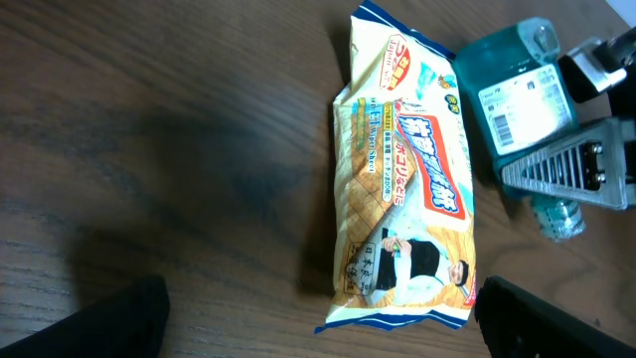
[request] For alignment with the snack packet located at (404, 248), what lateral step should the arm take, in m? Count right as positive.
[reply] 0.046
[request] If the gripper were to line up with the bottle located at (513, 89), would it shift left or right?
[reply] right
[request] In gripper-forward terms, how far away is the bottle located at (513, 89) from the tips, in m?
[reply] 0.181
[request] Robot, how far forward along the gripper's axis is the snack packet located at (404, 248) from your fingertips, in m?
[reply] 0.067
